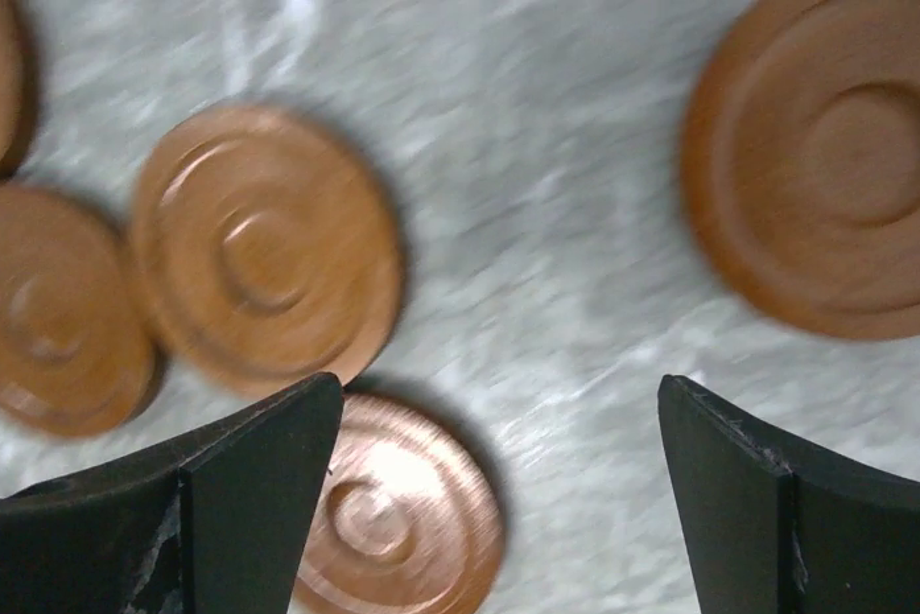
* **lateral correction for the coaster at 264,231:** Left
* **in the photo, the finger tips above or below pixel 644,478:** Above
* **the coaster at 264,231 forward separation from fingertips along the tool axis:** 7.5 cm
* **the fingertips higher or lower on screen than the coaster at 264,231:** Lower
